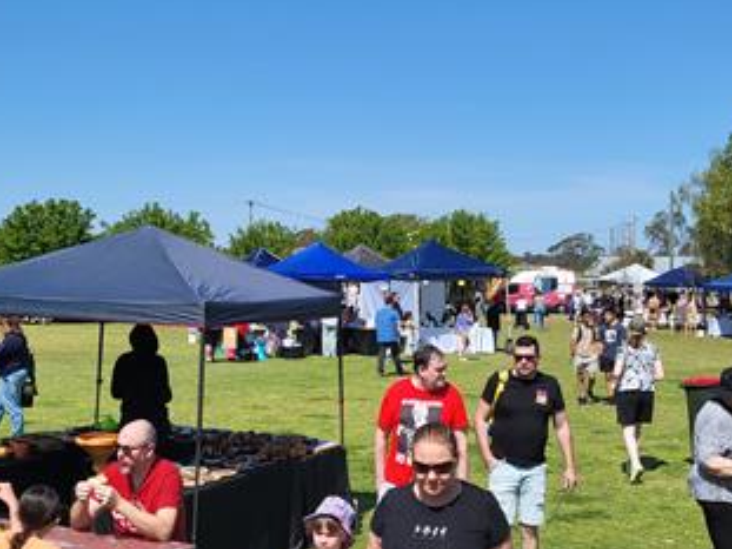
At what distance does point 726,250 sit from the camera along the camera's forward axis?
48.5 meters

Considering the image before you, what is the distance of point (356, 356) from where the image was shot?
26.8 m

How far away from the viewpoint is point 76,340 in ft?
114

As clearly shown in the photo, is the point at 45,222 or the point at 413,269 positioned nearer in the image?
the point at 413,269

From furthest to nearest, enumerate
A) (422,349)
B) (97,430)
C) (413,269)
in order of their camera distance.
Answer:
(413,269) > (97,430) > (422,349)

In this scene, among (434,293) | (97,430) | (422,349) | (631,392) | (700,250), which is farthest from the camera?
(700,250)

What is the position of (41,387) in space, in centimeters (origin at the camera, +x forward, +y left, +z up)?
(1958, 602, -209)

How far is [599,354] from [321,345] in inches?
413

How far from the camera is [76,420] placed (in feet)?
50.3

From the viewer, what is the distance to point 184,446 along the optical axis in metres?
9.15

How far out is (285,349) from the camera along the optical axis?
2662 cm

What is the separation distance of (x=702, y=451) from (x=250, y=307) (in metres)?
3.24

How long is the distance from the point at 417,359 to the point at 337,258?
1625cm

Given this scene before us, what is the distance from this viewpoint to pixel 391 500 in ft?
13.9

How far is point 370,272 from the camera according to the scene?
23.3 metres

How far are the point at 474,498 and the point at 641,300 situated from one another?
1956 inches

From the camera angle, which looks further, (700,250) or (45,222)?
(45,222)

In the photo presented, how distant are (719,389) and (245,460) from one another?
3.63m

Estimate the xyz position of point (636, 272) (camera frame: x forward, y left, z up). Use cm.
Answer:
(5522, -1396, 15)

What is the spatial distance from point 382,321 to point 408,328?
581cm

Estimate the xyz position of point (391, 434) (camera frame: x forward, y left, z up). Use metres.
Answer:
(7.21, -0.17, -1.07)

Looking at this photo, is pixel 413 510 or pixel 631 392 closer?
pixel 413 510

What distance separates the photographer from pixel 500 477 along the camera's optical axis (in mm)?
7101
